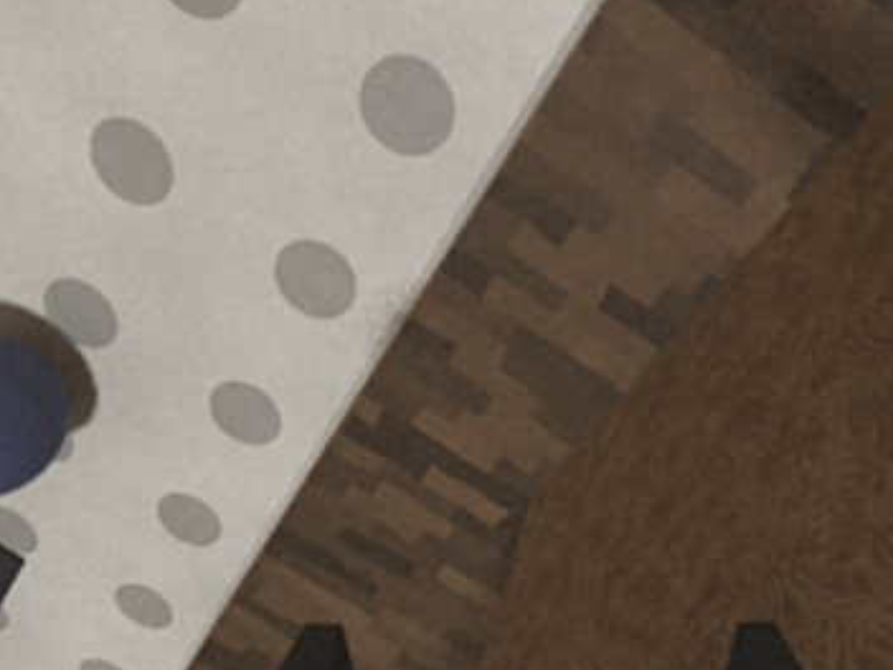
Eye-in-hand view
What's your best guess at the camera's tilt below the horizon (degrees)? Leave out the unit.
57
